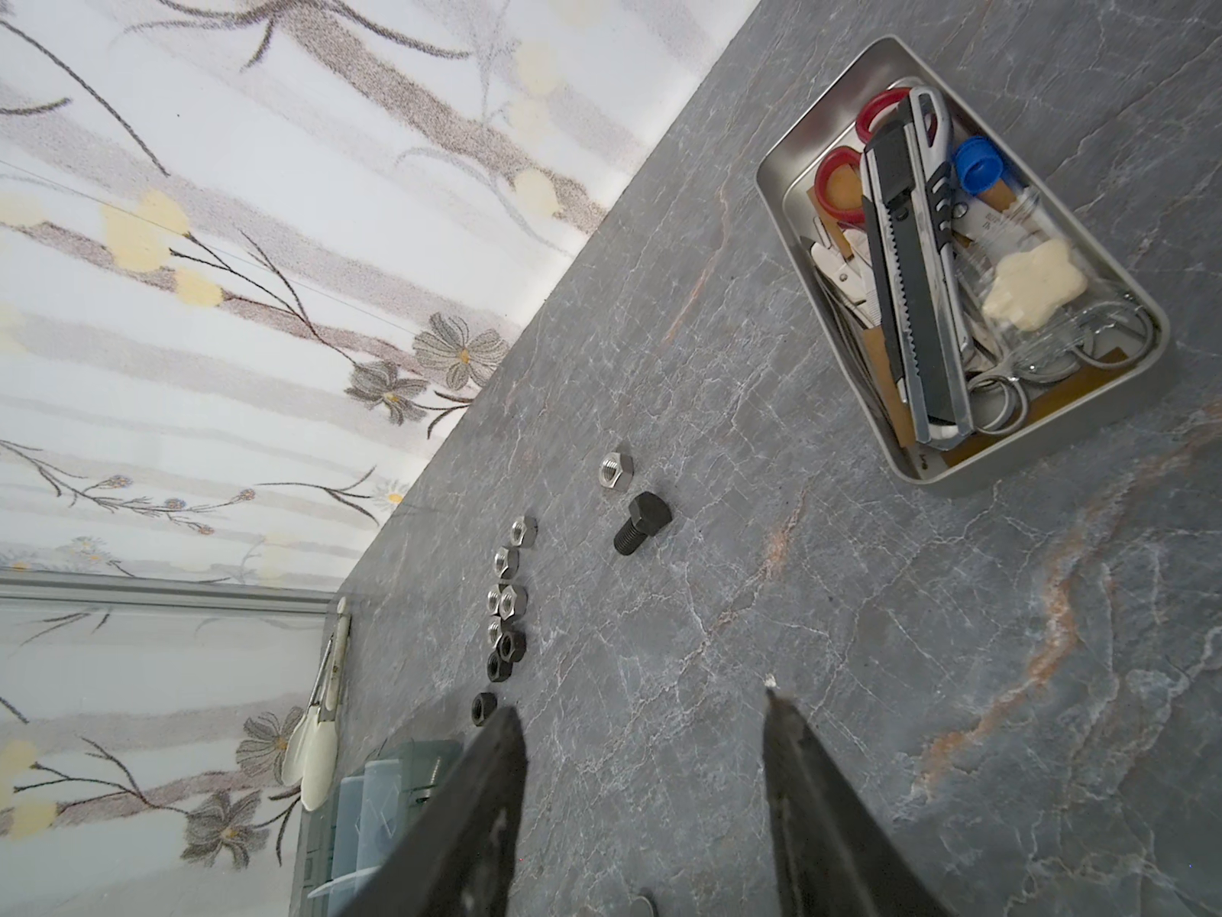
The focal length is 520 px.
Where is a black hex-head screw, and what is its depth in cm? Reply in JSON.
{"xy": [649, 510], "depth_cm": 31.2}
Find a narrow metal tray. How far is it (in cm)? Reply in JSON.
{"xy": [889, 65], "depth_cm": 25.6}
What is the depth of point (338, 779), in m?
0.652
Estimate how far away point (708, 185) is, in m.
0.375
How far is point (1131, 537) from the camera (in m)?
0.165
